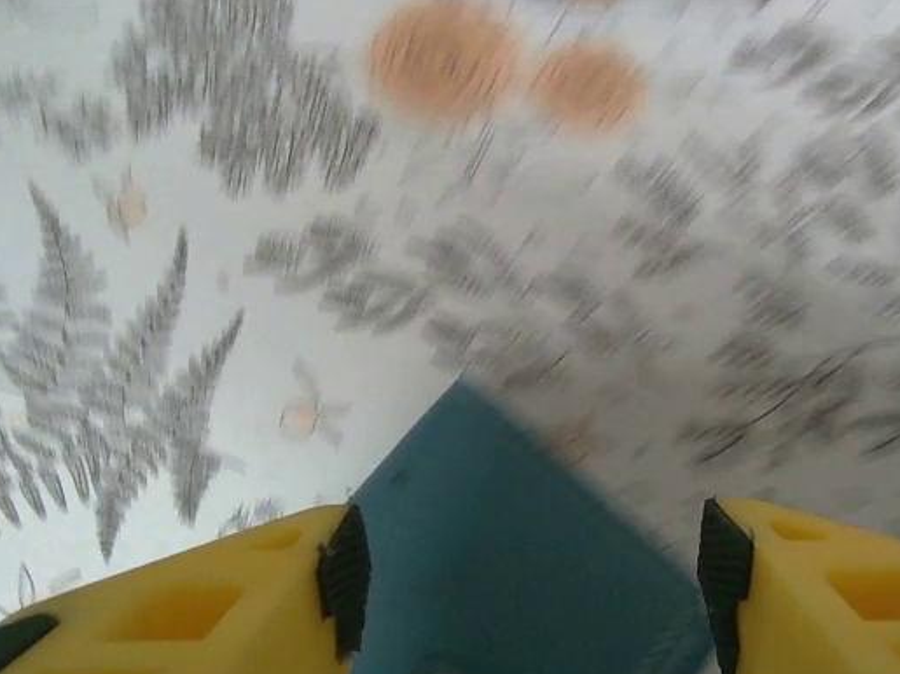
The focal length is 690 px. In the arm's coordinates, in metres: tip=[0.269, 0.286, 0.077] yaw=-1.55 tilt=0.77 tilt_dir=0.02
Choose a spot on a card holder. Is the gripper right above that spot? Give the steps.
Card holder: at (523, 545)
Going straight down, the gripper lands at: (533, 523)
Offset right in the picture ≈ -0.002 m
Offset up in the picture ≈ -0.005 m
Picture right, in the arm's axes = (cos(yaw), sin(yaw)) = (cos(-1.55), sin(-1.55)) = (0.021, -1.000)
Picture up, in the arm's axes = (-sin(yaw), cos(yaw)) = (1.000, 0.021)
Move = offset right × picture right + offset up × picture up = -0.002 × (0.021, -1.000) + (-0.005) × (1.000, 0.021) = (-0.005, 0.002) m
Target = tip + move = (0.269, 0.286) + (-0.005, 0.002) = (0.264, 0.288) m
Length of the move = √((-0.005)² + 0.002²) = 0.005 m
Lined up (within 0.02 m)? 0.005 < 0.02, so yes
